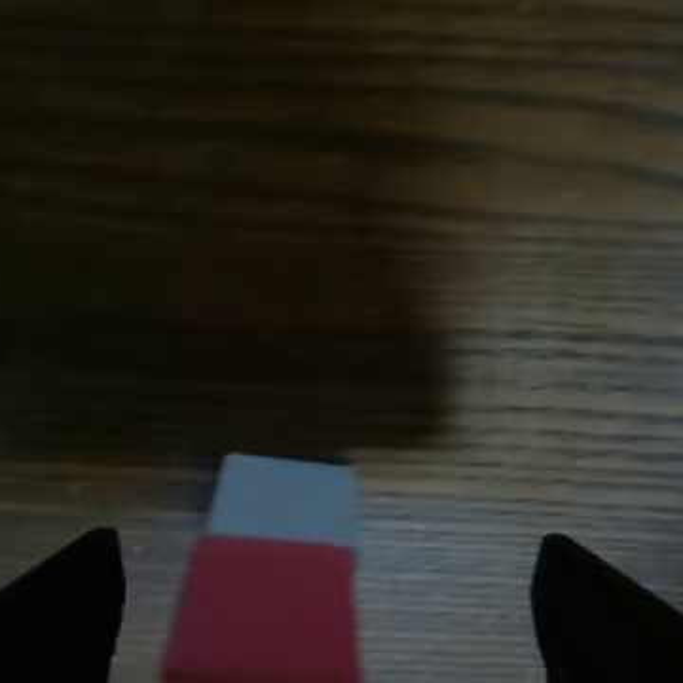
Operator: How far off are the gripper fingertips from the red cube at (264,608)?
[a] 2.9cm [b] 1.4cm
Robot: [b] 1.4cm
